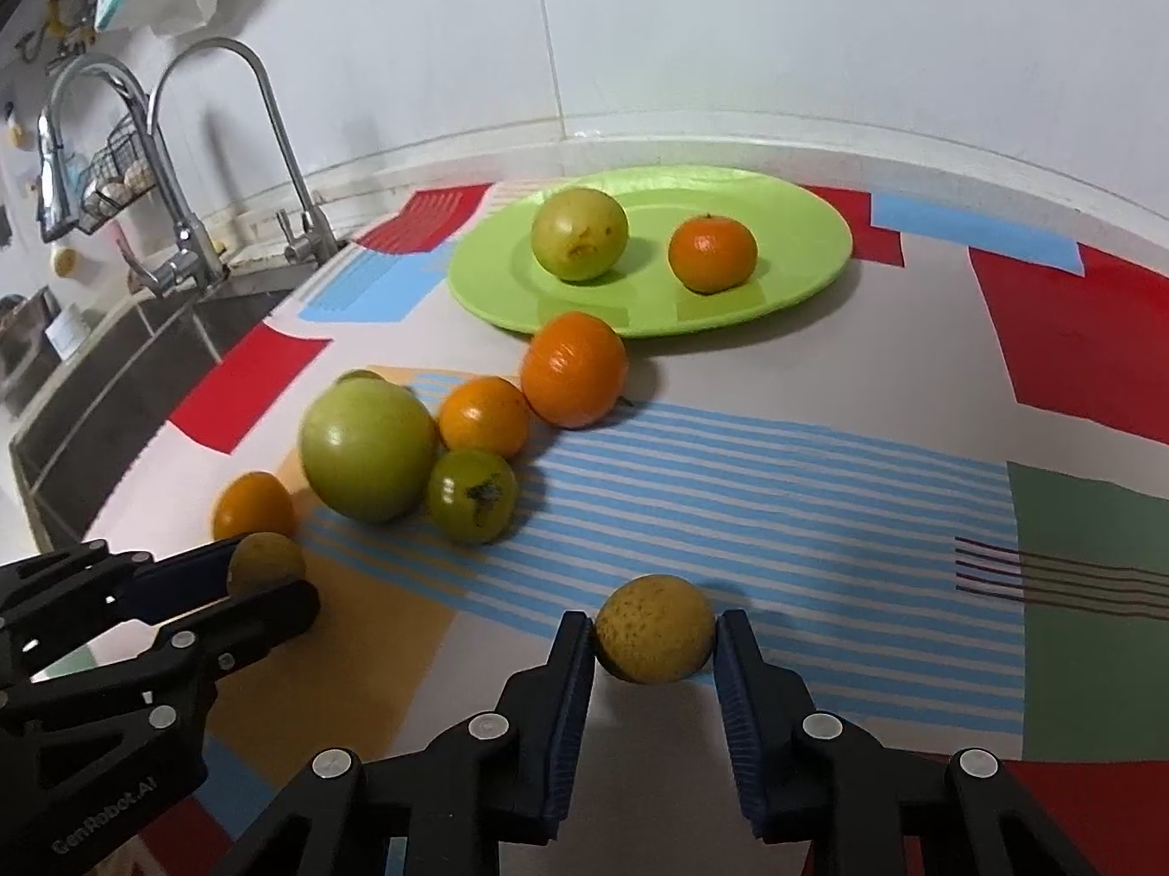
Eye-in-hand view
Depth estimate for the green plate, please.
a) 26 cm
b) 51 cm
a
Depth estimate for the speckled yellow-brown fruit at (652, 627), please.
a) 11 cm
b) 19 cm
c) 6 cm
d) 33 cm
a
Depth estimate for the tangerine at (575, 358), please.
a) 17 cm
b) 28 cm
a
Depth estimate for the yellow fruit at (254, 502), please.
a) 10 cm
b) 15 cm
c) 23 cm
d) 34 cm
b
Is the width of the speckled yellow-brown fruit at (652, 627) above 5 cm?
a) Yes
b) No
b
